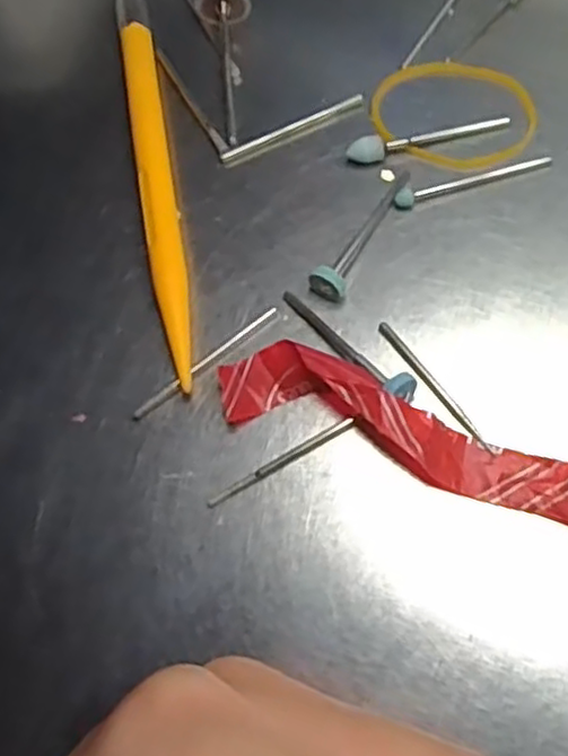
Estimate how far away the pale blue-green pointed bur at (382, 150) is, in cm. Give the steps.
Edges: (347, 161), (509, 117)
True span ≈ 4.7 cm
Span in the image = √((509 - 347)² + (161 - 117)²) = 168 px
Focal length ≈ 760 px
Distance from the camera = focal length · true span / span in the image = 760 · 4.7 / 168 = 21.3 cm
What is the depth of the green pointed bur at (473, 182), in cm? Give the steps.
Edges: (393, 201), (549, 157)
True span ≈ 4.4 cm
Span in the image = √((549 - 393)² + (201 - 157)²) = 162 px
Distance from the camera = focal length · true span / span in the image = 760 · 4.4 / 162 = 20.6 cm
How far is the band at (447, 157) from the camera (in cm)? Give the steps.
Edges: (369, 103), (538, 131)
True span ≈ 4.8 cm
Span in the image = √((538 - 369)² + (131 - 103)²) = 171 px
Distance from the camera = focal length · true span / span in the image = 760 · 4.8 / 171 = 21.3 cm
